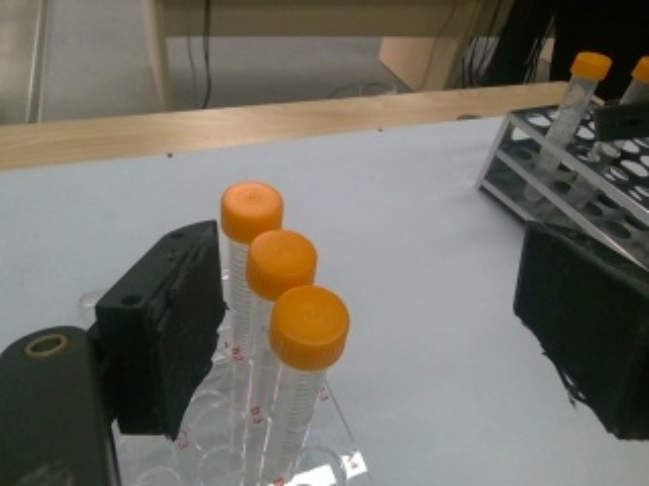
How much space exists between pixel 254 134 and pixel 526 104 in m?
0.37

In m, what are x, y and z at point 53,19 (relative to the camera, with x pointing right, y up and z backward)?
(-1.358, 1.125, -2.189)

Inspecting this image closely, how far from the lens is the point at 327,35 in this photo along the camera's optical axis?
1561 mm

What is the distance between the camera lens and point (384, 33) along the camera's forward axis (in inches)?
64.63

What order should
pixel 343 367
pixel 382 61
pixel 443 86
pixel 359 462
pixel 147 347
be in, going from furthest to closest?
1. pixel 382 61
2. pixel 443 86
3. pixel 343 367
4. pixel 359 462
5. pixel 147 347

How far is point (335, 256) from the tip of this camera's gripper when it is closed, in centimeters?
19.2

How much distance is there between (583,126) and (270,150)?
0.25 meters

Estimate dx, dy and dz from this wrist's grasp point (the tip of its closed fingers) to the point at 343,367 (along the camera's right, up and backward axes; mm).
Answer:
(1, -67, -131)

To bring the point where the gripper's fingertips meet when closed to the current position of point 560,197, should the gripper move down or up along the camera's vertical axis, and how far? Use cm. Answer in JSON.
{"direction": "up", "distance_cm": 3.5}

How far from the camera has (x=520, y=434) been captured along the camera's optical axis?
22.9cm

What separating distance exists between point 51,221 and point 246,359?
20.6 cm

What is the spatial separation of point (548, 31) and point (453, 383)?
4.984 feet

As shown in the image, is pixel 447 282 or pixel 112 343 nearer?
pixel 112 343

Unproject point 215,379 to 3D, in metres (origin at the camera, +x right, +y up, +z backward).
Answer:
(-0.038, -0.048, -0.154)

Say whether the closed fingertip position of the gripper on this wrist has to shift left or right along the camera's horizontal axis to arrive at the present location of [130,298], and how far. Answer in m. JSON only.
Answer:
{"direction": "left", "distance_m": 0.039}

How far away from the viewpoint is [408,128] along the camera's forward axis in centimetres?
44.6

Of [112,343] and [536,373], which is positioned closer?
[112,343]

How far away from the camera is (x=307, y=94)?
6.455 feet

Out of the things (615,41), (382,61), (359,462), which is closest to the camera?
(359,462)

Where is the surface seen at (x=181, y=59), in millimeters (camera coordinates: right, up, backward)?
(-558, 717, -1711)

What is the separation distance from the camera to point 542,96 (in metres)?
0.61

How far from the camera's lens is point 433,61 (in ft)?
6.16

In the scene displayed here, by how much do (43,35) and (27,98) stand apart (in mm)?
635

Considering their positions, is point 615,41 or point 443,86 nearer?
point 615,41

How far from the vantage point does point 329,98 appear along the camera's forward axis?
6.487 feet

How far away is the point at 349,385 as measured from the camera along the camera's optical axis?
236 millimetres

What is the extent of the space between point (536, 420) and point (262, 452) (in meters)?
0.17
